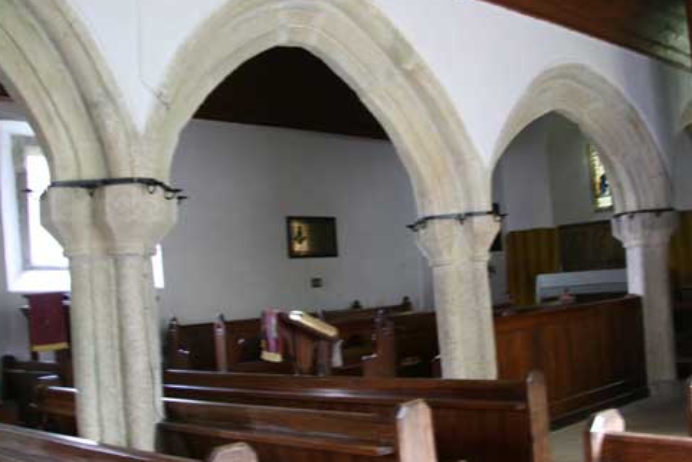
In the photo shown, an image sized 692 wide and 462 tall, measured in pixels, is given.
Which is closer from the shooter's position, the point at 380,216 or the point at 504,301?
the point at 380,216

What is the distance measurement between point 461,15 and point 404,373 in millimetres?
2902

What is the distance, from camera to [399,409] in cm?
215

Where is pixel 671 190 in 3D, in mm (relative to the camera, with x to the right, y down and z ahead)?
(3068, -381, 7229)

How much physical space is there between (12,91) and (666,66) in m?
5.91

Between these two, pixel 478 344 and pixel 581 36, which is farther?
pixel 581 36

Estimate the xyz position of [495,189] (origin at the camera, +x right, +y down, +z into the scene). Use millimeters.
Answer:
(2437, -679, 12666)

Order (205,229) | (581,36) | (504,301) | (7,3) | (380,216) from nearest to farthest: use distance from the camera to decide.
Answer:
(7,3)
(581,36)
(205,229)
(380,216)
(504,301)

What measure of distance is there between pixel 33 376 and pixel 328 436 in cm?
437

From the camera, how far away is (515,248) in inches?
503

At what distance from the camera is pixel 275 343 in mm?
5265

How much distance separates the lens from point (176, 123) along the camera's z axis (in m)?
4.05

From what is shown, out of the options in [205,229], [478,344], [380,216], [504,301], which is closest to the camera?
[478,344]

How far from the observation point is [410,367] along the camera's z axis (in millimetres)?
6568

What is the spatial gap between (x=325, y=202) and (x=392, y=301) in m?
1.62

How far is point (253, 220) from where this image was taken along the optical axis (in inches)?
358

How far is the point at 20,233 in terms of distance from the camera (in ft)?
24.4

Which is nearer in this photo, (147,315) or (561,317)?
(147,315)

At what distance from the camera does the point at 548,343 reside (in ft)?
19.8

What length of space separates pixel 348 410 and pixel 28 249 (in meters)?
4.96

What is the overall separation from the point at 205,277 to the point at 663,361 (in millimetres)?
4724

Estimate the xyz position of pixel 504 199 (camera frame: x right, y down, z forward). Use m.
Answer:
(2.57, -0.51, 12.62)

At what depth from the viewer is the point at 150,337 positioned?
12.5ft
